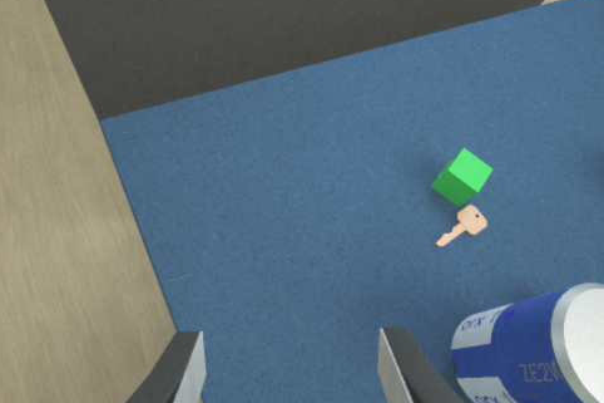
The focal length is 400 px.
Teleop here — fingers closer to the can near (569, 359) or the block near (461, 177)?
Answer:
can
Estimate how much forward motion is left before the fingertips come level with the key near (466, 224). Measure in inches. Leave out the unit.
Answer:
8.4
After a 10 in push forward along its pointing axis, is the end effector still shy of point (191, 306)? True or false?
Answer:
false
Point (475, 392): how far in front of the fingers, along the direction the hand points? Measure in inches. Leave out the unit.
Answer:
4.4
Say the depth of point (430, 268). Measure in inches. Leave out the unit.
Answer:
13.1
